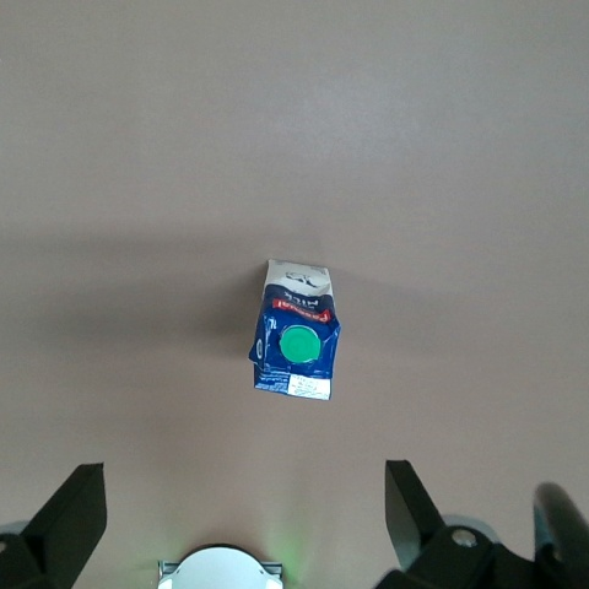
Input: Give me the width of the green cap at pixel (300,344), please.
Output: about 35 mm
